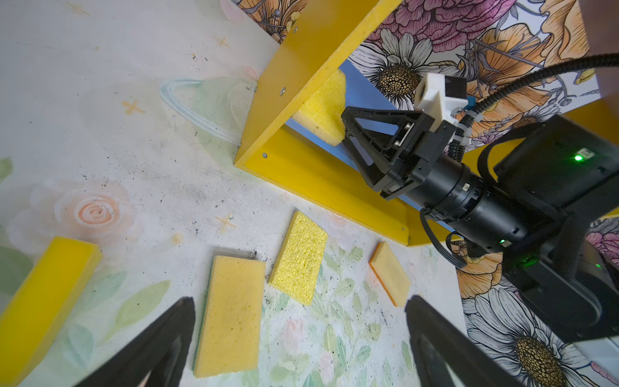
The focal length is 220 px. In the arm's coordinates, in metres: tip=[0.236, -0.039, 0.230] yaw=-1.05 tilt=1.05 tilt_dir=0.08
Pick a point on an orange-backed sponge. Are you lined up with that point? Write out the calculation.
Orange-backed sponge: at (385, 265)
Going straight down, the gripper lands at: (187, 302)
Gap right in the image ≈ 0.385 m
Gap up in the image ≈ 0.060 m
Image right, in the arm's axes = (cos(yaw), sin(yaw)) = (cos(-1.05), sin(-1.05)) = (0.498, -0.867)
Image up, in the arm's axes = (-sin(yaw), cos(yaw)) = (0.867, 0.498)
Move = gap right × image right + gap up × image up = 0.385 × (0.498, -0.867) + 0.060 × (0.867, 0.498) = (0.244, -0.304) m
Target = tip + move = (0.236, -0.039) + (0.244, -0.304) = (0.480, -0.343) m
Length of the move = √(0.244² + (-0.304)²) = 0.390 m
Lined up (within 0.02 m)? 0.390 ≥ 0.02, so no
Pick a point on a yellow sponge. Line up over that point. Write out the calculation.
Yellow sponge: at (293, 277)
Going straight down, the gripper lands at: (187, 302)
Gap right in the image ≈ 0.139 m
Gap up in the image ≈ 0.030 m
Image right, in the arm's axes = (cos(yaw), sin(yaw)) = (cos(-1.05), sin(-1.05)) = (0.498, -0.867)
Image up, in the arm's axes = (-sin(yaw), cos(yaw)) = (0.867, 0.498)
Move = gap right × image right + gap up × image up = 0.139 × (0.498, -0.867) + 0.030 × (0.867, 0.498) = (0.095, -0.106) m
Target = tip + move = (0.236, -0.039) + (0.095, -0.106) = (0.331, -0.145) m
Length of the move = √(0.095² + (-0.106)²) = 0.142 m
Lined up before the move (within 0.02 m)? 0.142 ≥ 0.02, so no
